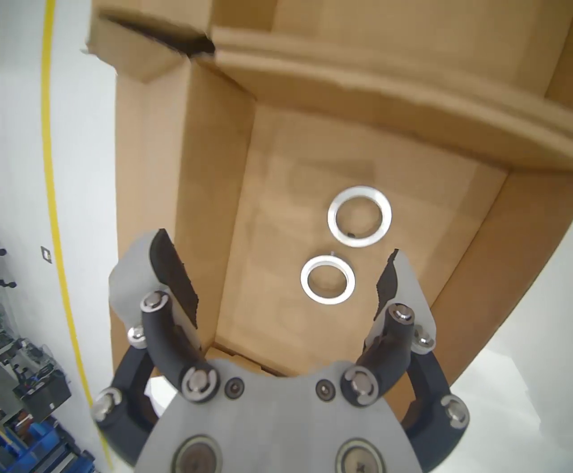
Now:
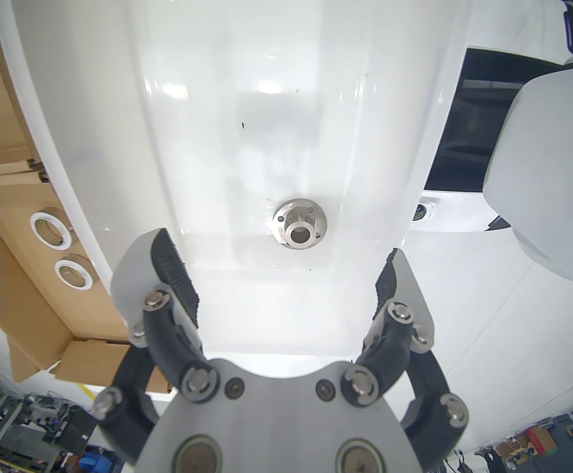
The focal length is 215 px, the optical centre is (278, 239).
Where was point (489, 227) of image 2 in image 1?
out of view
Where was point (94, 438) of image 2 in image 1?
[57, 410]
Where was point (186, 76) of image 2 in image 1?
out of view
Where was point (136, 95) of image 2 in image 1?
out of view
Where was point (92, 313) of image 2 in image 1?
[279, 328]
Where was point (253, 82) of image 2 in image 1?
out of view
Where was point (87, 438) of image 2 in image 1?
[53, 408]
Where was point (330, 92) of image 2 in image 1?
out of view
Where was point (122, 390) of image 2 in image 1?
on the gripper
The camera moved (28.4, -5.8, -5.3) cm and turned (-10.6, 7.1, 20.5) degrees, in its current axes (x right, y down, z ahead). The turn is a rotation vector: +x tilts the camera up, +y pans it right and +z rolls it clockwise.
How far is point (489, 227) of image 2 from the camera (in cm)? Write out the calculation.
In image 1: out of view, so can't triangulate
Depth ≈ 63.1 cm
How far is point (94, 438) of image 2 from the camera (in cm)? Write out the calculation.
In image 1: (57, 410)
Lens distortion: too large to triangulate
Depth ≈ 287.4 cm
